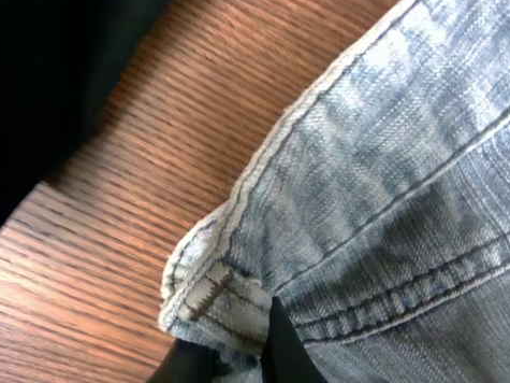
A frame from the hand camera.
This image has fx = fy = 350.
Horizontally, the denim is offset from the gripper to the right.
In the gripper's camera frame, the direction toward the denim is up.
